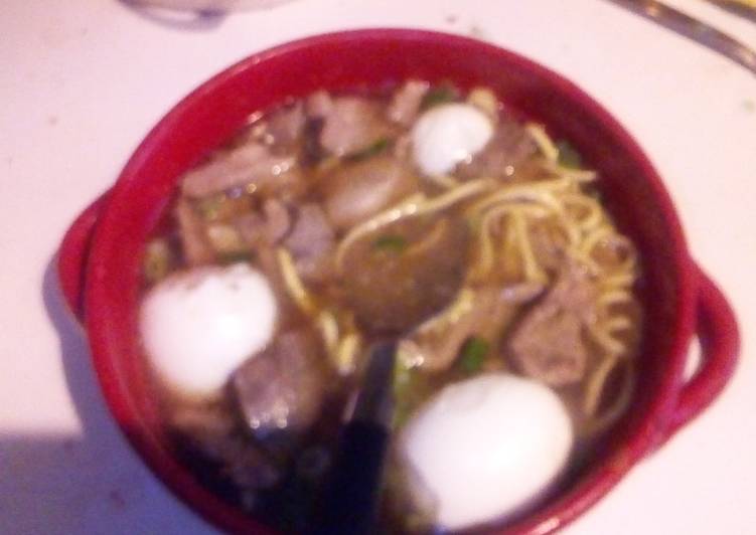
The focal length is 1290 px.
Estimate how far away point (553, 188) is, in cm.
43.1
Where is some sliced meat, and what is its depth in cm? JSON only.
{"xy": [466, 325], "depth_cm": 40.7}
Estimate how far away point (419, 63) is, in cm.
43.7
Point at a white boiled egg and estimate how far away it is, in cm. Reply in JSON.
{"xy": [486, 448], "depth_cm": 36.6}
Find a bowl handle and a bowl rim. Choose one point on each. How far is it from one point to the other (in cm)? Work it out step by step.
Bowl handle: at (712, 354), depth ~ 37.4 cm
Bowl rim: at (533, 521), depth ~ 33.8 cm
Gap in the image plane ~ 7.0 cm
Depth gap = 37.4 - 33.8 = 3.6 cm
Distance = sqrt(gap in the image plane**2 + depth gap**2) = sqrt(7.0**2 + 3.6**2) = 7.9 cm
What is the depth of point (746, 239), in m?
0.419
